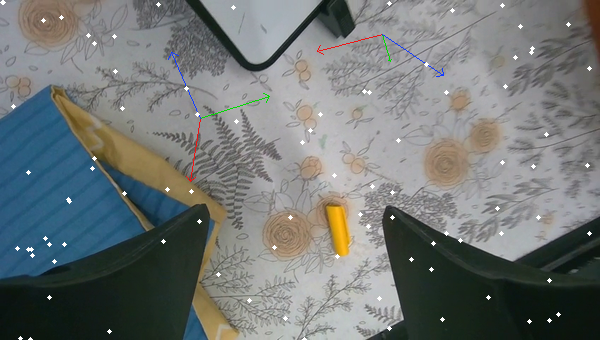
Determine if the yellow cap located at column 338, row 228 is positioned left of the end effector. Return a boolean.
false
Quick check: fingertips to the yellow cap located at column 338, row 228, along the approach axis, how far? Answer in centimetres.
about 4.0 cm
